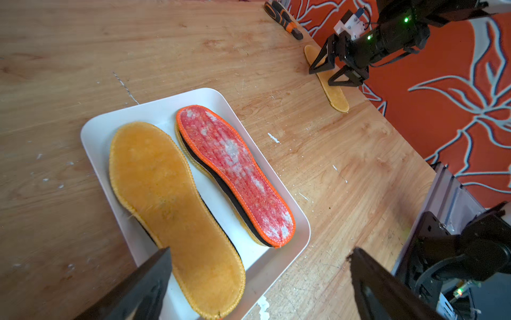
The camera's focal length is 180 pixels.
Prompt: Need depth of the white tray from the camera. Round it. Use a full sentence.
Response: The white tray has a depth from the camera of 9 inches.

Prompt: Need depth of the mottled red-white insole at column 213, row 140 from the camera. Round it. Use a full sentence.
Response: The mottled red-white insole at column 213, row 140 has a depth from the camera of 11 inches.

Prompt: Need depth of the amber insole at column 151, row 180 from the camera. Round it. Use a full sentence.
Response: The amber insole at column 151, row 180 has a depth from the camera of 8 inches.

